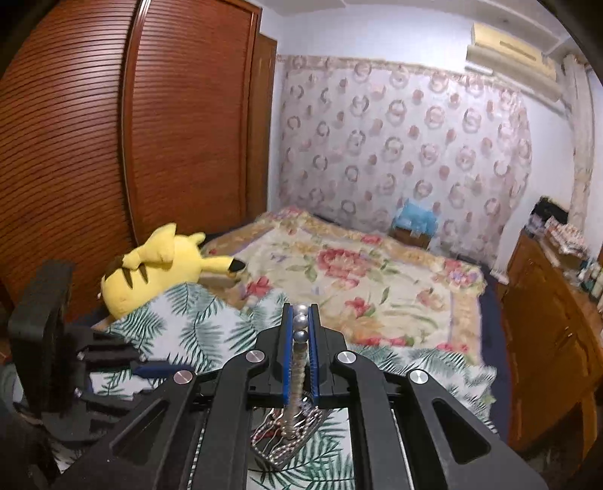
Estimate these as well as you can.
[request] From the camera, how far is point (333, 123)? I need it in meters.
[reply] 1.809 meters
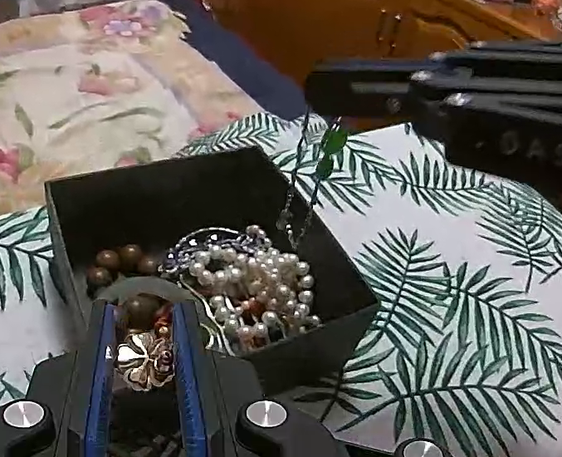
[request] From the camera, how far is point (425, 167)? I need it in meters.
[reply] 0.434 meters
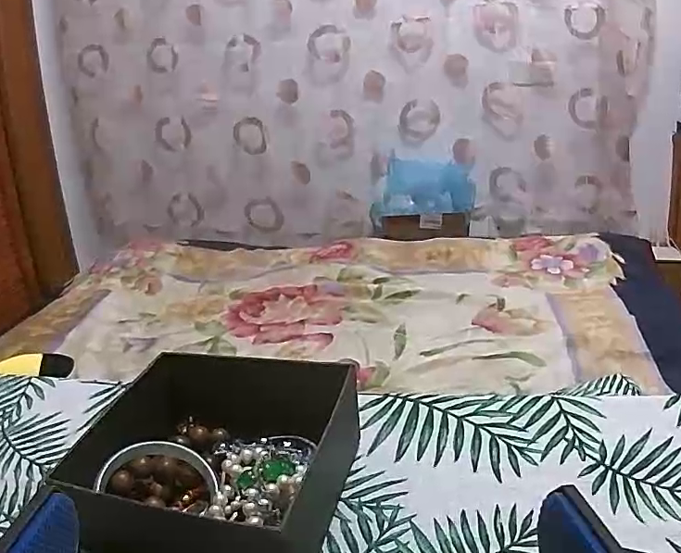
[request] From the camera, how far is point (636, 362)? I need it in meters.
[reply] 0.904 meters
